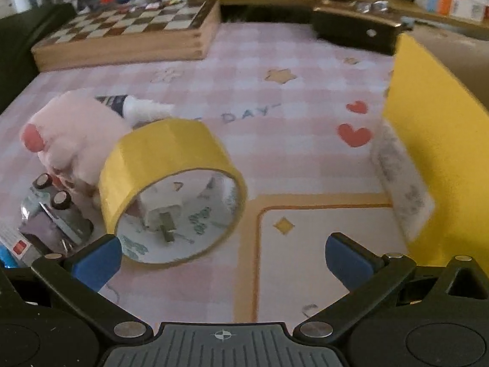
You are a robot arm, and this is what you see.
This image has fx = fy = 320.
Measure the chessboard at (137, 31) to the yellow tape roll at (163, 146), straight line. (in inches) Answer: Looks like 11.9 inches.
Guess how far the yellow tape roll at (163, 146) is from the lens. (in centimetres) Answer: 16.6 centimetres, roughly.
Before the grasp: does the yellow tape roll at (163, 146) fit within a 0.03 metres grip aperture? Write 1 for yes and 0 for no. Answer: 0
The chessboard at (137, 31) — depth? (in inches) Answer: Approximately 15.8 inches.
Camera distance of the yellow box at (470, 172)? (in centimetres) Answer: Its depth is about 12.9 centimetres.
